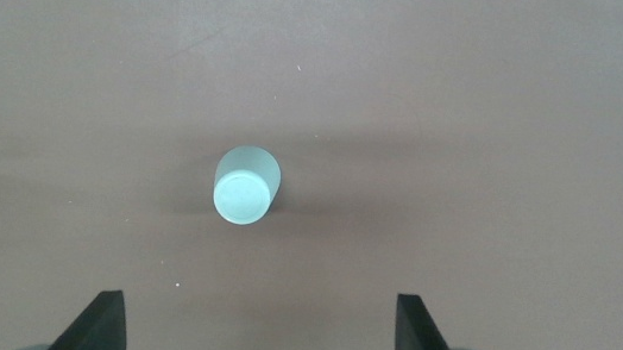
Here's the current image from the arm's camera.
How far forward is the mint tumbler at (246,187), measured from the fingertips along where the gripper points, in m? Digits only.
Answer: 0.285
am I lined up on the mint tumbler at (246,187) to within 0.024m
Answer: No
